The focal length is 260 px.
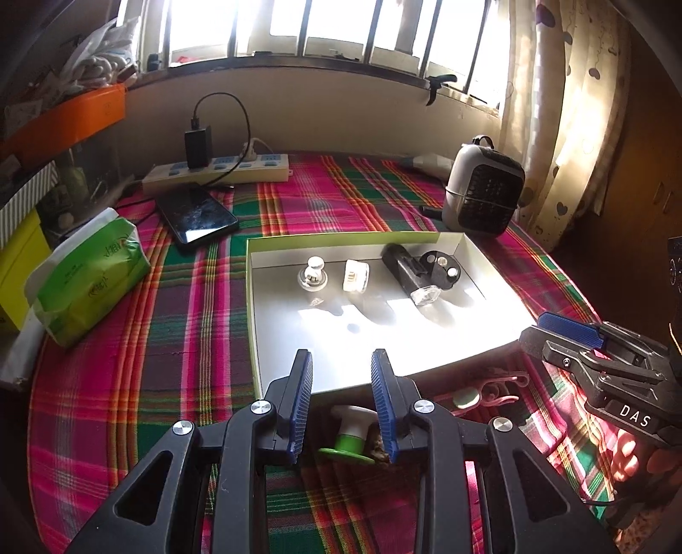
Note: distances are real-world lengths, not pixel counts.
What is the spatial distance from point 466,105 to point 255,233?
62.2cm

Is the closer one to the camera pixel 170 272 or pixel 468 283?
pixel 170 272

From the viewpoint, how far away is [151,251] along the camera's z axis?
240 millimetres

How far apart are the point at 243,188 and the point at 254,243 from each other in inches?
7.45

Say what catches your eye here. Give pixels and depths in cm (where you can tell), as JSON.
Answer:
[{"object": "phone", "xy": [198, 215], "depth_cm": 28.2}, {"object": "pink cable", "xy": [499, 390]}, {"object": "small grey fan heater", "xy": [484, 192], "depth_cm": 30.0}, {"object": "power strip", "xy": [218, 171], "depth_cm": 34.9}, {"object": "small white knob", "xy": [312, 273], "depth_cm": 22.0}, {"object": "green tissue pack", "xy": [90, 277]}]

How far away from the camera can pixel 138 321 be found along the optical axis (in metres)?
0.180

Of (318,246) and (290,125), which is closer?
(318,246)

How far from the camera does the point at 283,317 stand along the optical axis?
209 millimetres

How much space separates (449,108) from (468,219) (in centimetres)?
39.8

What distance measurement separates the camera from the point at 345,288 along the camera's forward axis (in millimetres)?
231

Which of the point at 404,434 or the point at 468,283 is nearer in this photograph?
the point at 404,434

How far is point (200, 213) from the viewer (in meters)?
0.285

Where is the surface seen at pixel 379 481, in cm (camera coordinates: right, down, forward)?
(2.4, 12.1, 13.2)

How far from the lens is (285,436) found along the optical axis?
7.0cm

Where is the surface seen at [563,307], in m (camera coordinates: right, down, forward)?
(0.327, 0.025, 0.282)

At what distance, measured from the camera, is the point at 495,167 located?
0.900ft

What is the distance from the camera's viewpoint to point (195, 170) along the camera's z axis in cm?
34.7

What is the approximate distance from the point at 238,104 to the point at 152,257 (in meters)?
0.371
